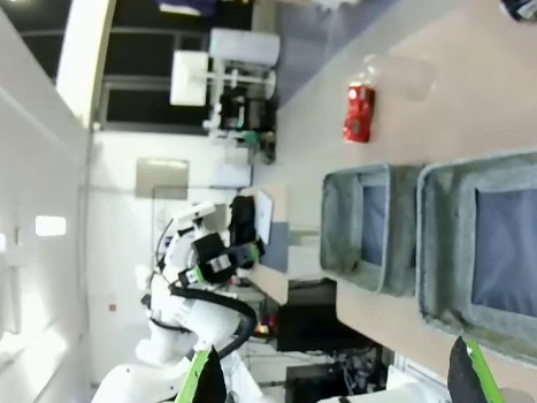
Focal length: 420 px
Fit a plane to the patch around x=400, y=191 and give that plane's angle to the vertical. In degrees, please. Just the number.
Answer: 4
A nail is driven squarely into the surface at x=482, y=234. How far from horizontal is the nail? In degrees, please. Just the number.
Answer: 86
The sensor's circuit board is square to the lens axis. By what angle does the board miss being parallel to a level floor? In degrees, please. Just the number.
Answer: 77
